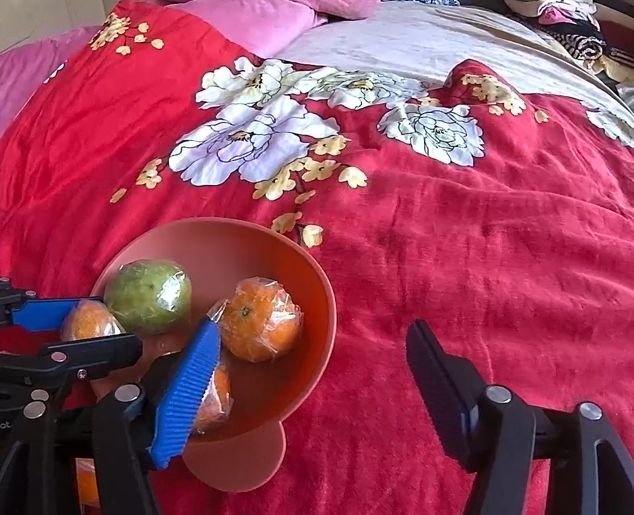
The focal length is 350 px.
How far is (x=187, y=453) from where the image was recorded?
124 millimetres

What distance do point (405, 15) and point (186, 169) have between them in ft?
3.380

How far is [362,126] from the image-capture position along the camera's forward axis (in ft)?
1.019

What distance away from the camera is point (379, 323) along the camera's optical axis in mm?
176

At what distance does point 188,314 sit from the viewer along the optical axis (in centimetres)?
18.5

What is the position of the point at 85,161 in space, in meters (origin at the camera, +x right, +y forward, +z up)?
(-0.257, 0.308, 0.103)

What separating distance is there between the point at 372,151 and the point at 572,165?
0.676ft

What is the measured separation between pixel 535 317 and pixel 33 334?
0.314 metres

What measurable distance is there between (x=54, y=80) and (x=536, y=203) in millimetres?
504

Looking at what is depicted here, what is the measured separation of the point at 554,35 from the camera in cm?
93.1

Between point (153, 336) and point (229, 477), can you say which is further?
point (153, 336)

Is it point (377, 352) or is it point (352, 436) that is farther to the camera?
point (377, 352)

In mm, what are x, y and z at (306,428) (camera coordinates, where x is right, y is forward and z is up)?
(-4, 138, -76)

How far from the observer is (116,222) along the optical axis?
23.0 centimetres

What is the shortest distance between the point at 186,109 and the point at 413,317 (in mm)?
369

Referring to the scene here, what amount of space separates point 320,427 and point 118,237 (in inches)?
7.58

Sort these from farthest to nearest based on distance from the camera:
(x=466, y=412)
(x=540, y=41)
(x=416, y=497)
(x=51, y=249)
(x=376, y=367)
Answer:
(x=540, y=41)
(x=51, y=249)
(x=376, y=367)
(x=416, y=497)
(x=466, y=412)

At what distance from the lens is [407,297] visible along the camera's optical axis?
0.180 metres

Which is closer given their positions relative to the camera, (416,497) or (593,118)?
(416,497)

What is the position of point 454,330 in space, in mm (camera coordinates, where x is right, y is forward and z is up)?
(71, 165, -38)

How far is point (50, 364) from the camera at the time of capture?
3.88 inches

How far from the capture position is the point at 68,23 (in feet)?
5.014

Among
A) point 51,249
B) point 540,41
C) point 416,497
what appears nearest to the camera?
point 416,497
